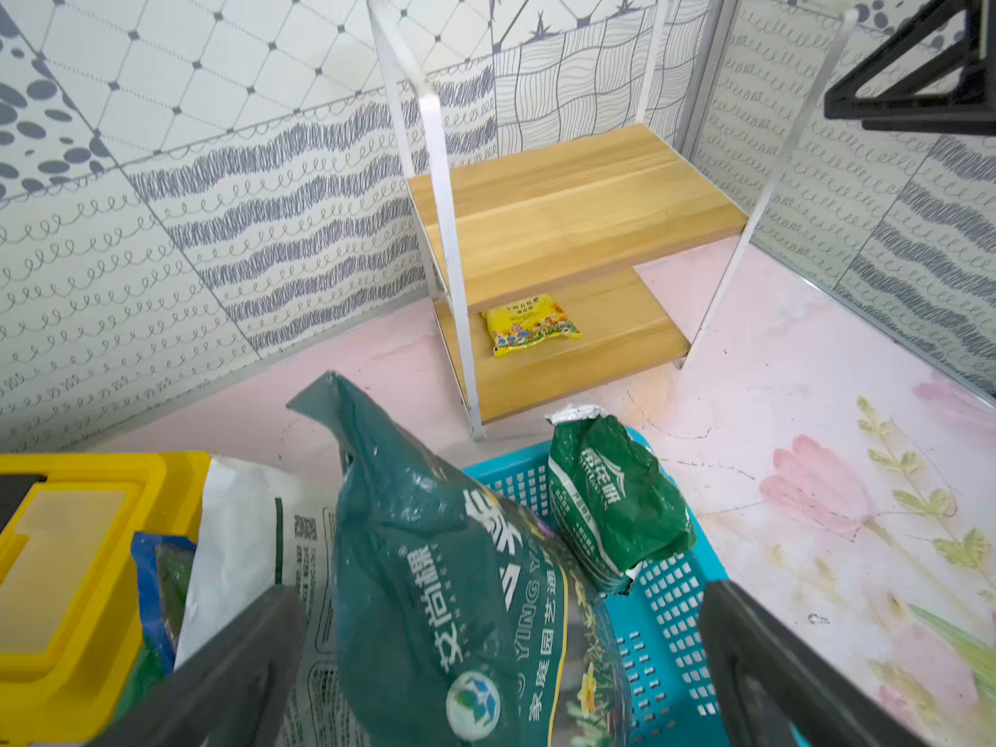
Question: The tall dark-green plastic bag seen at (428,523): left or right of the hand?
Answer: left

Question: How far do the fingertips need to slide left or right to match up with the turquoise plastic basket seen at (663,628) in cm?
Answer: 15 centimeters right

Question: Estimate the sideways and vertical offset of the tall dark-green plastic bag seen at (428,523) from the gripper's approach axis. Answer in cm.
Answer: 3 centimeters left, then 3 centimeters down

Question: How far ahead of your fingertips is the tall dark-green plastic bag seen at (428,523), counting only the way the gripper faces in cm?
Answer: 6 centimeters

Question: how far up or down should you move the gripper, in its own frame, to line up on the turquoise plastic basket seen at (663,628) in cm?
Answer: 28 centimeters down

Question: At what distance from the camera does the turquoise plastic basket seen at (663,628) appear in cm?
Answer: 38 centimeters

